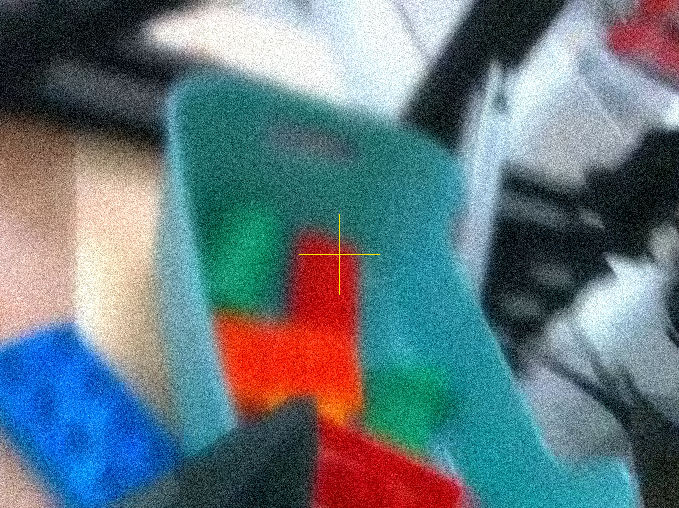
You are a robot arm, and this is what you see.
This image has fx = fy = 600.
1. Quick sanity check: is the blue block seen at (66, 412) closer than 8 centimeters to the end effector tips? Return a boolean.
false
